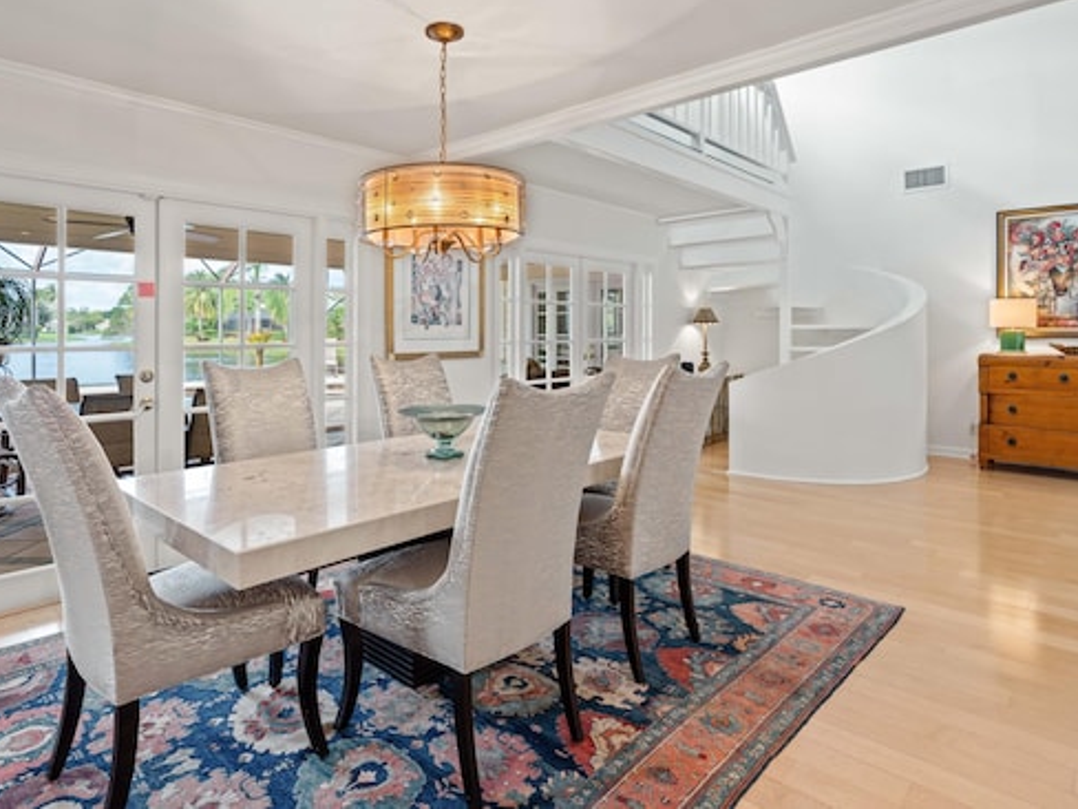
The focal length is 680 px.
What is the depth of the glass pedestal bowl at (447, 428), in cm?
247.1
